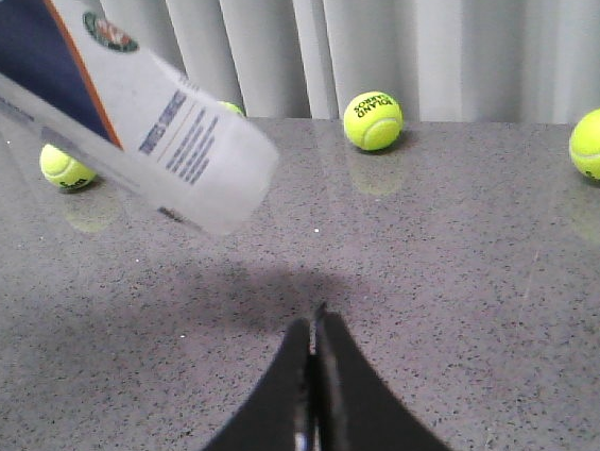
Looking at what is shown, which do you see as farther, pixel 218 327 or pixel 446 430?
pixel 218 327

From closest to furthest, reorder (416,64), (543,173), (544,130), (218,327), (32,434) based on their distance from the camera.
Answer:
(32,434) < (218,327) < (543,173) < (544,130) < (416,64)

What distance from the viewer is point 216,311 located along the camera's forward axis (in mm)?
421

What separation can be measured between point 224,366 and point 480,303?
0.186 meters

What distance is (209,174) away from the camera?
0.933 ft

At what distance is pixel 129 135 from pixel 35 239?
377mm

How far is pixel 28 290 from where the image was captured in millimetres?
497

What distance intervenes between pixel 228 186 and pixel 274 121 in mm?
489

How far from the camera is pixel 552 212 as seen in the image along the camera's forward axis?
449 mm

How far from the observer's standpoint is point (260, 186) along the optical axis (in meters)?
0.299

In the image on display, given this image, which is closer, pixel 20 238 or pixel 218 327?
pixel 218 327

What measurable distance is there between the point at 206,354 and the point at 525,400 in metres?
0.212

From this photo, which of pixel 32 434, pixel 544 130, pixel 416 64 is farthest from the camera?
pixel 416 64

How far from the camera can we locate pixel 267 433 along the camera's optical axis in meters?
0.072

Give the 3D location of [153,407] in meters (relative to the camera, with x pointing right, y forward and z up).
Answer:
(-0.096, 0.350, -0.119)

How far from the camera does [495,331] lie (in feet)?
1.148

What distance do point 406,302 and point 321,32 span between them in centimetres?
42.3

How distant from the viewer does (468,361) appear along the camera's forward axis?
334mm

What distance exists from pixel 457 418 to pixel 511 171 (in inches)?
11.76

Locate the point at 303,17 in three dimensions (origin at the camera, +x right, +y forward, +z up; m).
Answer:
(0.004, 0.672, 0.268)

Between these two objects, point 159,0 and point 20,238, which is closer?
point 20,238

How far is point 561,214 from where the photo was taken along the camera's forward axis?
44.5cm

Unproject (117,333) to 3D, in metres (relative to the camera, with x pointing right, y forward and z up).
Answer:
(-0.145, 0.421, -0.085)
